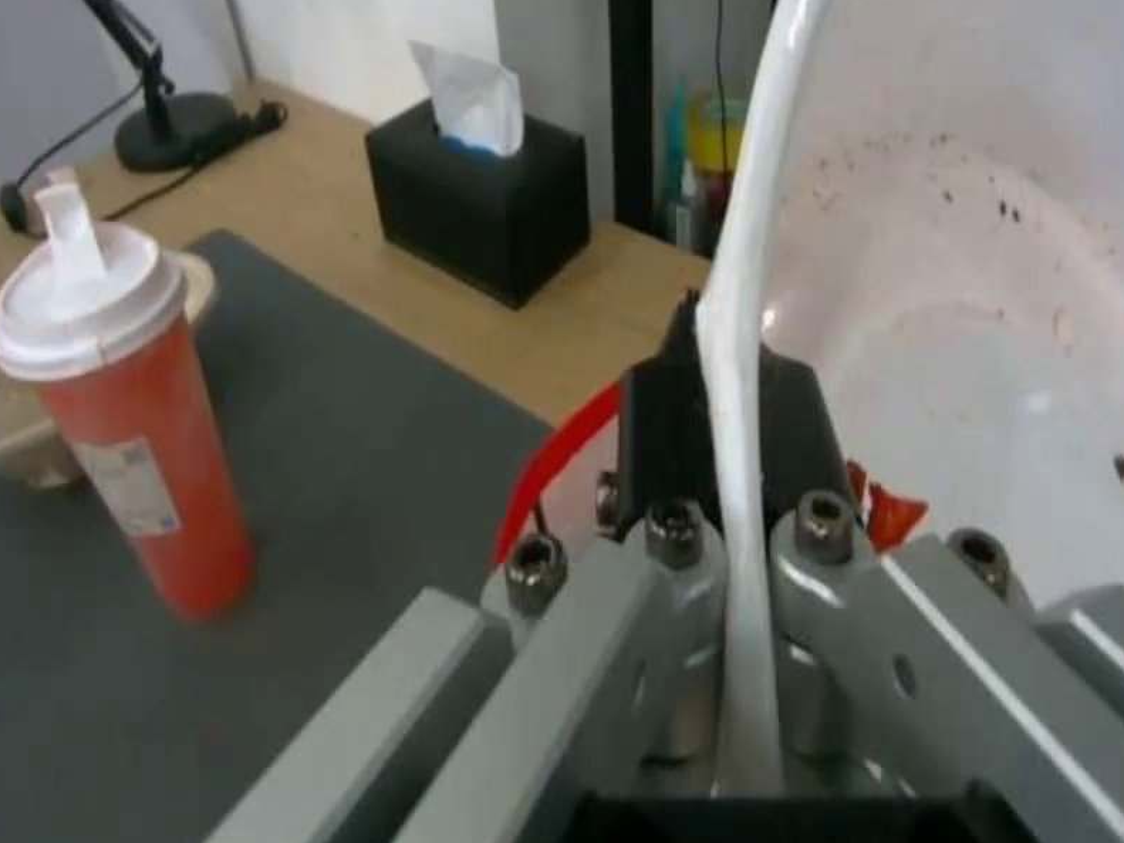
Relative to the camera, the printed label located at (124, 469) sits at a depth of 398 millimetres.
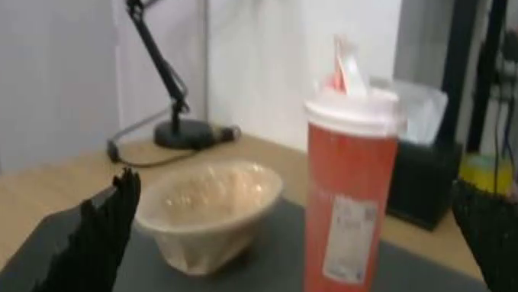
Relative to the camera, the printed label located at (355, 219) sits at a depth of 311 millimetres.
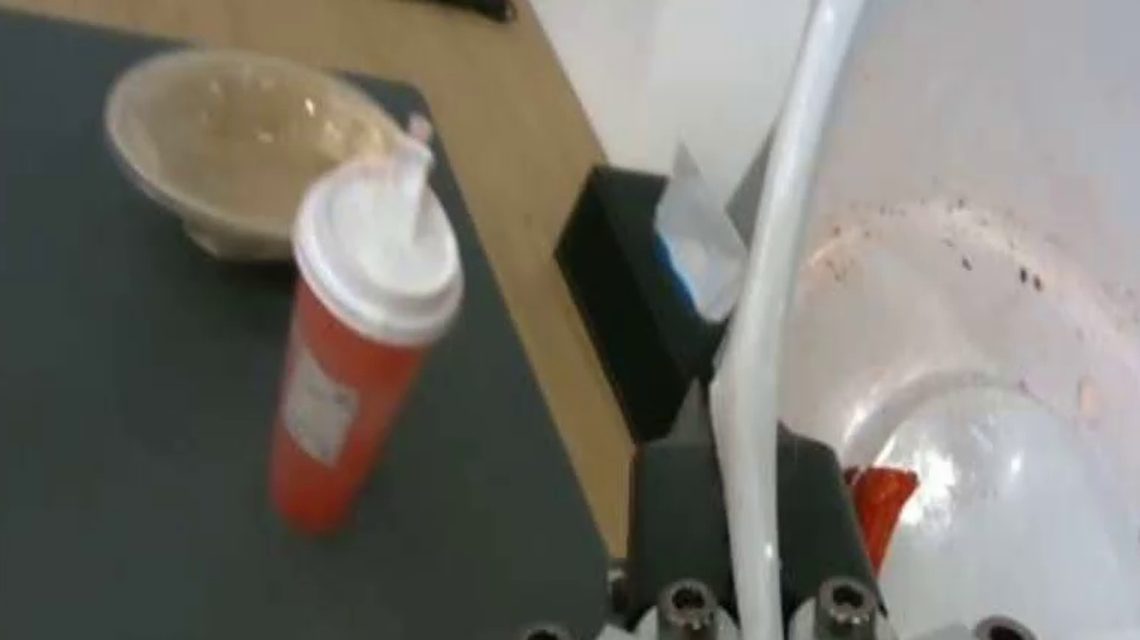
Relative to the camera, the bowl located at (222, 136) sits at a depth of 562 millimetres.
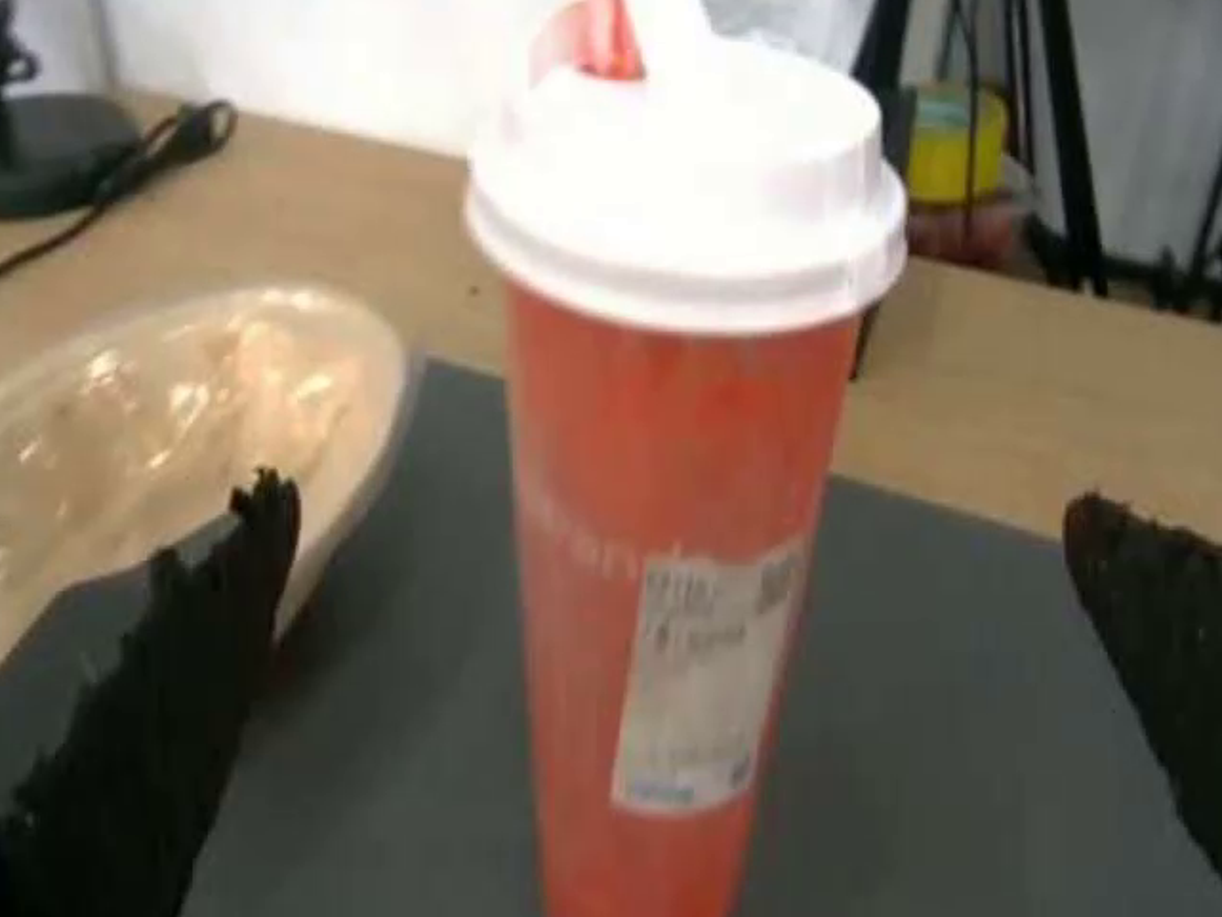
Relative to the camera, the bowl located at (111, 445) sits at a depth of 363 millimetres.
